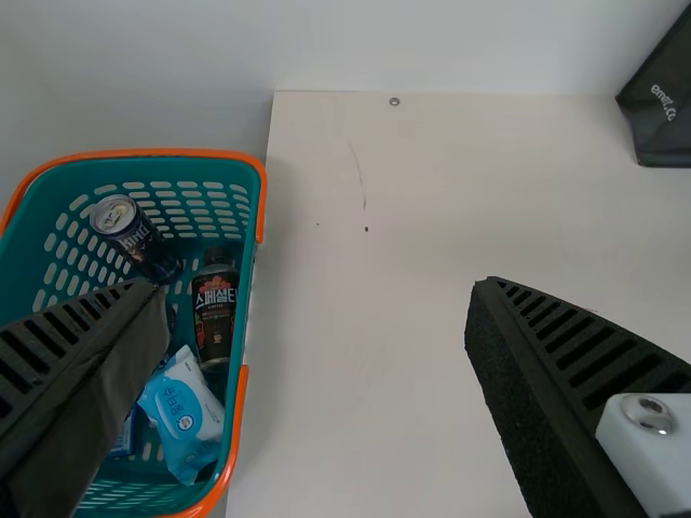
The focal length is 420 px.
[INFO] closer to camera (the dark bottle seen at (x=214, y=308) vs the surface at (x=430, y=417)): the surface at (x=430, y=417)
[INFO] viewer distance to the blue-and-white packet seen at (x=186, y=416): 48 centimetres
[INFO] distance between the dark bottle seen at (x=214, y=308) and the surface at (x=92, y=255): 17 centimetres
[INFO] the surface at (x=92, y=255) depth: 53 centimetres
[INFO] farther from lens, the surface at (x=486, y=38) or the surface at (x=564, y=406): the surface at (x=486, y=38)
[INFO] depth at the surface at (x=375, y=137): 56 centimetres
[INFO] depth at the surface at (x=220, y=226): 60 centimetres
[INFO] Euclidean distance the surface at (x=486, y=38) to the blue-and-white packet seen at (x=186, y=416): 58 centimetres
